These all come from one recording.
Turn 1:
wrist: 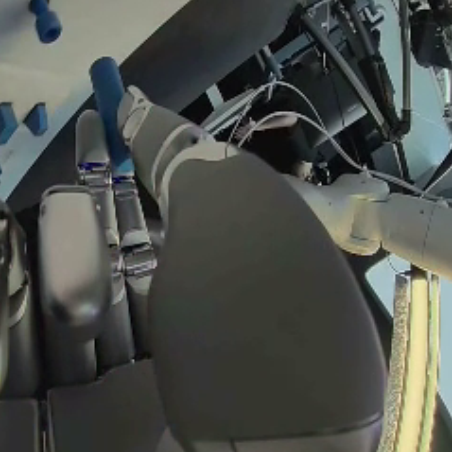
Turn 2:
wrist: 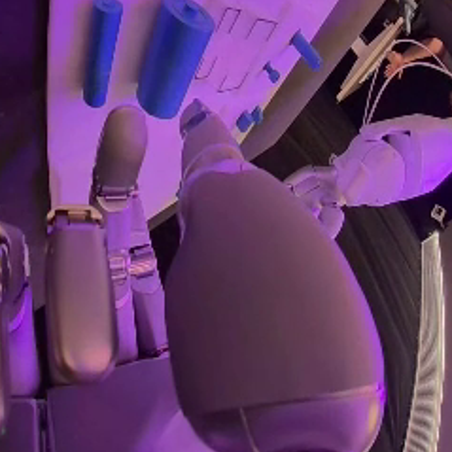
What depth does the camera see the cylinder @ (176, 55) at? Maybe 12.2 centimeters.
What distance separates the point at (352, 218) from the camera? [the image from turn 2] About 163.6 centimeters.
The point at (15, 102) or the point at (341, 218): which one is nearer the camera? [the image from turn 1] The point at (15, 102) is in front.
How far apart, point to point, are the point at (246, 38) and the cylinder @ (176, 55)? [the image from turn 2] Roughly 8.4 centimeters in a straight line.
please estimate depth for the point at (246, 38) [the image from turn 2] 17.9 centimeters from the camera.
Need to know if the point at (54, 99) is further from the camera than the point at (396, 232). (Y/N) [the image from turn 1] N
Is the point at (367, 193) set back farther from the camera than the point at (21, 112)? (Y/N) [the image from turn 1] Y
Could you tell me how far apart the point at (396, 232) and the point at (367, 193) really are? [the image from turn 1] That's roughly 7.5 centimeters.
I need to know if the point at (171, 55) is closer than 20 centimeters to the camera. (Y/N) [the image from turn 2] Y
